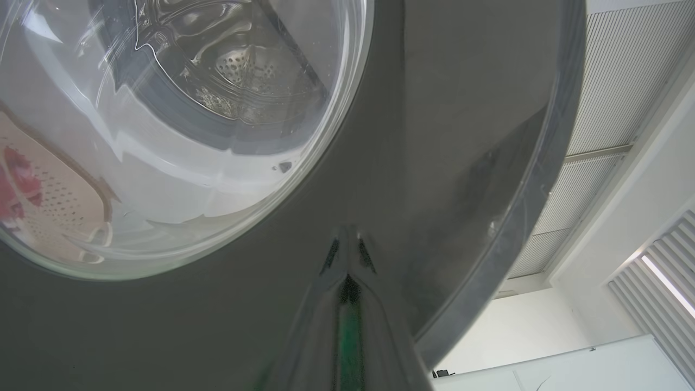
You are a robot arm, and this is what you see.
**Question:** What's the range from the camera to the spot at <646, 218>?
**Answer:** Approximately 1.86 m

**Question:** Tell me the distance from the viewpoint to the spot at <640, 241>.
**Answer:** Approximately 1.92 m

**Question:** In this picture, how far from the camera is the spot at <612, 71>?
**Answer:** Approximately 1.45 m

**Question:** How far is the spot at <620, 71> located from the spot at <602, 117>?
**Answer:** Approximately 0.29 m

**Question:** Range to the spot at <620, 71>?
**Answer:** Approximately 1.45 m

